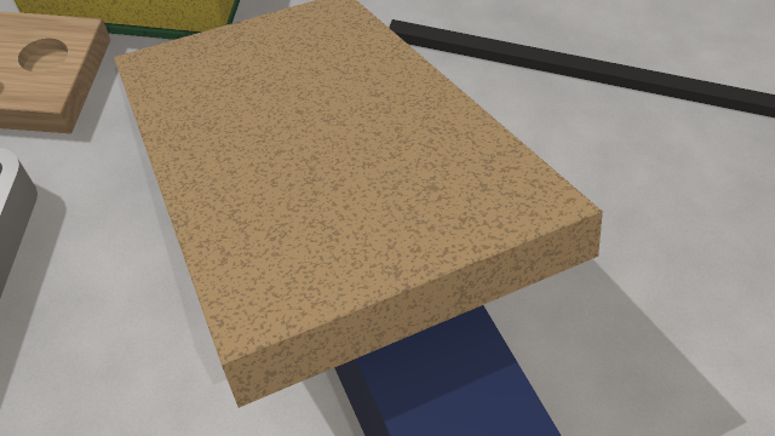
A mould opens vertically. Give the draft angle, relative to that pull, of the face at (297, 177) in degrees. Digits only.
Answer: 72
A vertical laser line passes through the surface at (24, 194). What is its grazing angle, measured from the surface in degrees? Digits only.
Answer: 0
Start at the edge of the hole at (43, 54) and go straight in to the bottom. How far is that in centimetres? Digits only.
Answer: 0.7
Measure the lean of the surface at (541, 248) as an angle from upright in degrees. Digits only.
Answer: 18
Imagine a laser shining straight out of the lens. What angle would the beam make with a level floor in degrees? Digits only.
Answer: 56
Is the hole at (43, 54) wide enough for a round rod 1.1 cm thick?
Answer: Yes
